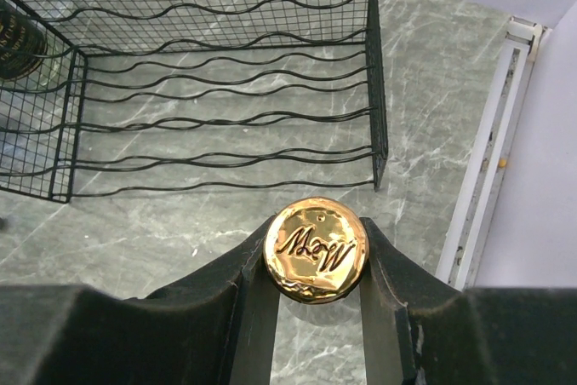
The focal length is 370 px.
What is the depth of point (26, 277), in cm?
41.2
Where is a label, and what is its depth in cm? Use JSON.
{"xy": [14, 33], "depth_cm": 40.2}
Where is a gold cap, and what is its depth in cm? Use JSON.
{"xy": [317, 244], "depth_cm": 10.2}
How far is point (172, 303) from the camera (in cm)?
6.1
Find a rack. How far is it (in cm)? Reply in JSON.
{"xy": [154, 33], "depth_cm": 48.6}
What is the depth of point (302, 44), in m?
0.476
